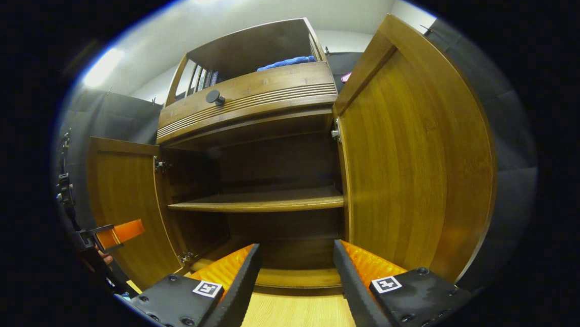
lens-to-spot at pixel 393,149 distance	13.1 centimeters
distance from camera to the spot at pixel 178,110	41.4 centimeters
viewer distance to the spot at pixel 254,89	36.8 centimeters
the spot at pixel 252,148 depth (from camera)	73.5 centimeters
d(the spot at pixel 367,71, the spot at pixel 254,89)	30.5 centimeters
